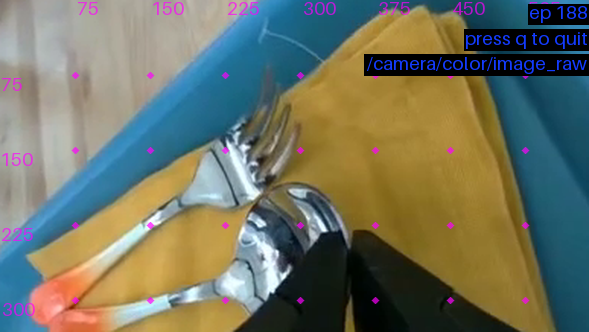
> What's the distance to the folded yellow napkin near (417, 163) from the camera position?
around 4.6 inches
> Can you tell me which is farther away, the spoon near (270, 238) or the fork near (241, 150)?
the fork
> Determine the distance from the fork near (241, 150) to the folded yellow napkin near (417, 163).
around 2.5 inches
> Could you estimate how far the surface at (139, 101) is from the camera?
around 9.1 inches
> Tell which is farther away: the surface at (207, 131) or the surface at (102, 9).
the surface at (102, 9)
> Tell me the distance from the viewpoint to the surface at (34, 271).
around 9.8 inches
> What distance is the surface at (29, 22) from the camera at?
around 12.9 inches
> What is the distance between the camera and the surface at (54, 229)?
around 9.0 inches
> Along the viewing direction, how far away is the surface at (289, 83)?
around 6.4 inches
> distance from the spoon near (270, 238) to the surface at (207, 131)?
around 2.4 inches
